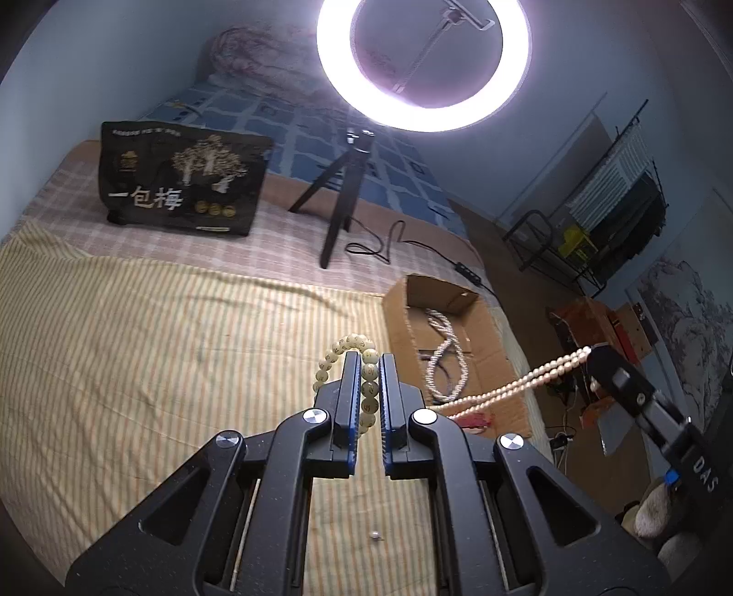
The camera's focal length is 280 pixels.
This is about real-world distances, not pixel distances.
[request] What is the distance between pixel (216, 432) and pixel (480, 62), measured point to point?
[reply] ~19.0 in
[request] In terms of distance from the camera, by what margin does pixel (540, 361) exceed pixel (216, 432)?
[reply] ~38.8 in
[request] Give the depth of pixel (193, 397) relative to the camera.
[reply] ~8.4 in
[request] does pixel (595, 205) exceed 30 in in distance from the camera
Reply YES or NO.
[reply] YES
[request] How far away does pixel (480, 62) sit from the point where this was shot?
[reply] ~9.2 in
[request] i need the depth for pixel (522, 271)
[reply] ~68.9 in
